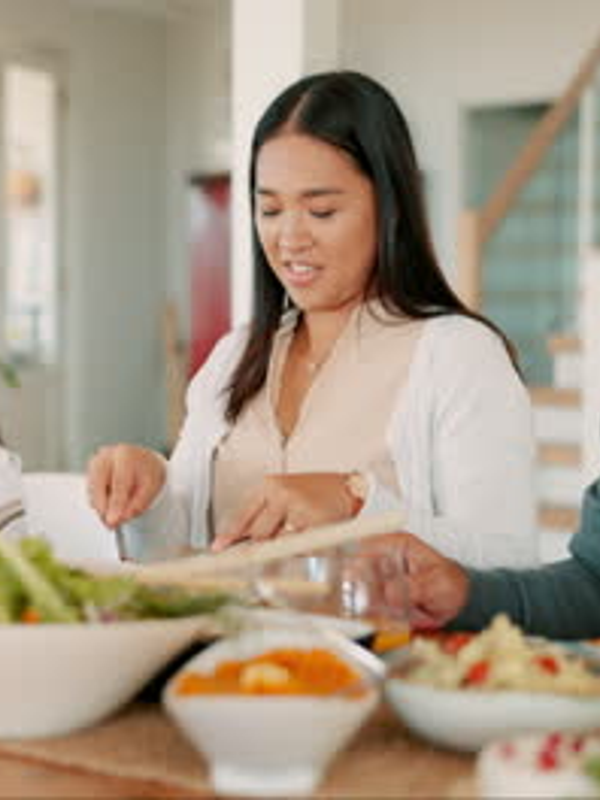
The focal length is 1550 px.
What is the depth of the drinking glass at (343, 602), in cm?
140.8
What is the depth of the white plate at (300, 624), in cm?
134.3
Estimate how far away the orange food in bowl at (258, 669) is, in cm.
116.1
